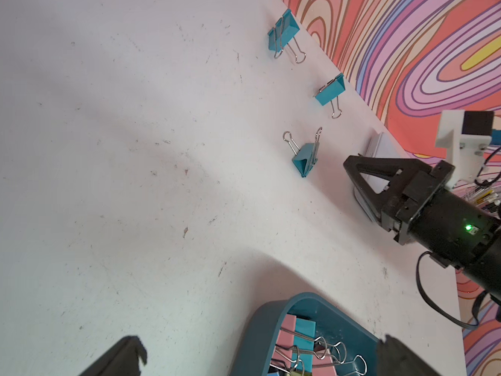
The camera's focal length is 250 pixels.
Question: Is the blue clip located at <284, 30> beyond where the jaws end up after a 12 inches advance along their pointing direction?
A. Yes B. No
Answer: A

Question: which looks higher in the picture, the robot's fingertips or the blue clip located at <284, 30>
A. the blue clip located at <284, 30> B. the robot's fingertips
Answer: A

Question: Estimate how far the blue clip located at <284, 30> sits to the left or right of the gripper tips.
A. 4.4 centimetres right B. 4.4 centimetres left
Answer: A

